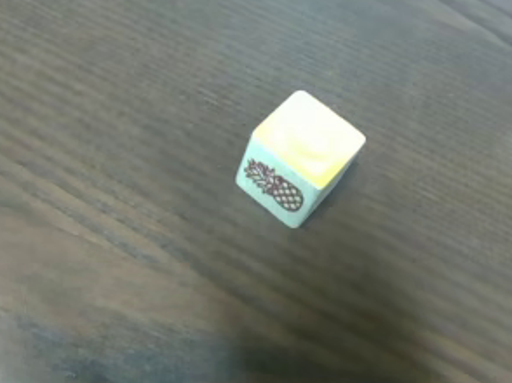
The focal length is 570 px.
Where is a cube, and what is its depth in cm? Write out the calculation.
Position in the image: (303, 147)
Endpoints: (260, 202), (331, 110)
Size in pixels = sqrt((331 - 260)^2 + (202 - 110)^2) = 116 px
True size ≈ 4.0 cm
Depth = focal length * true size / size in pixels = 570 * 4.0 / 116 = 19.7 cm
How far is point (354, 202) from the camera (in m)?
0.214
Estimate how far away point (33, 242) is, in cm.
19.0
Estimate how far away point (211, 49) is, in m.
0.238
